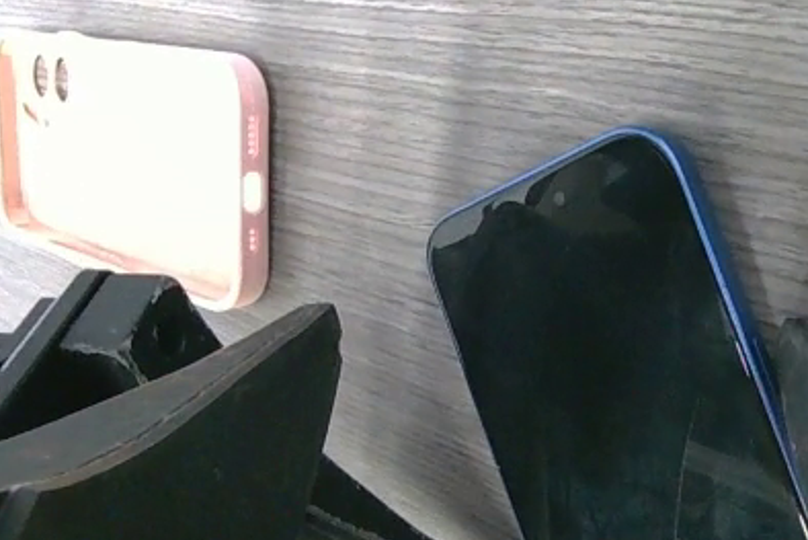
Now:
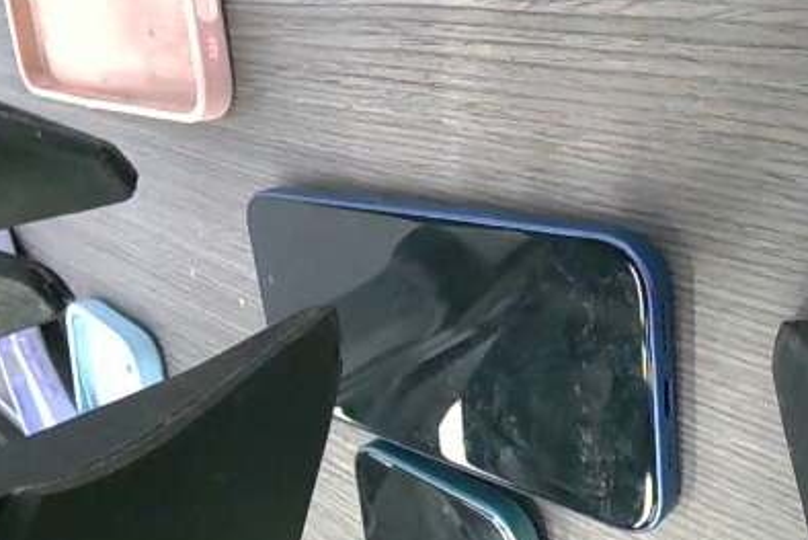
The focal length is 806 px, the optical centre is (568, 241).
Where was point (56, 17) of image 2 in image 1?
[47, 156]
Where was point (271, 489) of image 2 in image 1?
on the gripper
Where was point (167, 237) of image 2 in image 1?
hidden
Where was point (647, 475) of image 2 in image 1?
out of view
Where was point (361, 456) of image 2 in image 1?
out of view
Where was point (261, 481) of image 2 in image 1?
on the gripper
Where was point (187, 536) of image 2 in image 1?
on the gripper
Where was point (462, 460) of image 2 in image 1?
out of view
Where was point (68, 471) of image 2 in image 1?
on the gripper
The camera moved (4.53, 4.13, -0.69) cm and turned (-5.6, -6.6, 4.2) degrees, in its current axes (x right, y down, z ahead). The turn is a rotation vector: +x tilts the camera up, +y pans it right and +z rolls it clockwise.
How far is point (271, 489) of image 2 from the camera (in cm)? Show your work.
Same point in image 1: it moves with the camera, so can't triangulate
Estimated depth ≈ 11.7 cm
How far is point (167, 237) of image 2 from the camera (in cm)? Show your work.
Same point in image 1: hidden, so can't triangulate
Estimated depth ≈ 31.1 cm
